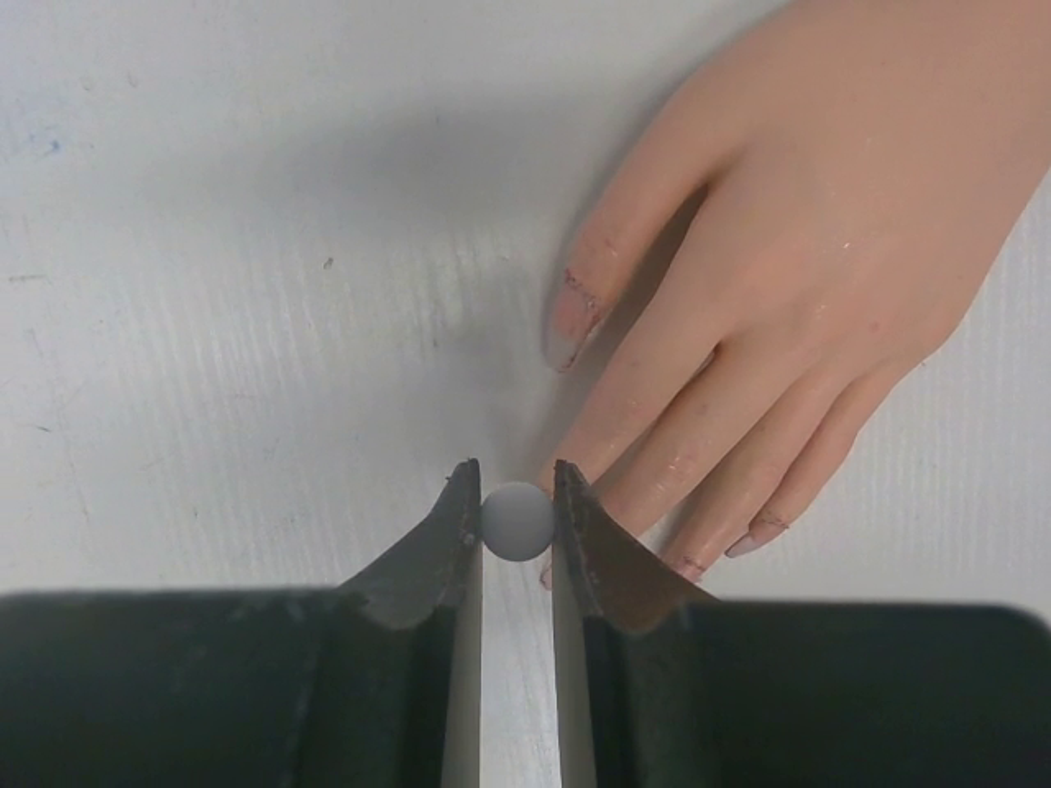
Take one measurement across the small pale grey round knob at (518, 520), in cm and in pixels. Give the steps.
Actual span ≈ 1.5 cm
Edges: (518, 483), (518, 560)
Span in pixels = 560 - 483 = 77 px
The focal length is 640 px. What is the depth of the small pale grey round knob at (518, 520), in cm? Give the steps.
Depth = focal length * actual span / span in pixels = 640 * 1.5 / 77 = 12.5 cm
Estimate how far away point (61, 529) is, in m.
0.19
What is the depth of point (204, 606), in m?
0.04
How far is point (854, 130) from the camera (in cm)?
13.1
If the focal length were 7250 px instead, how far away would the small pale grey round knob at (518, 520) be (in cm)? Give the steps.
Depth = focal length * actual span / span in pixels = 7250 * 1.5 / 77 = 141.2 cm
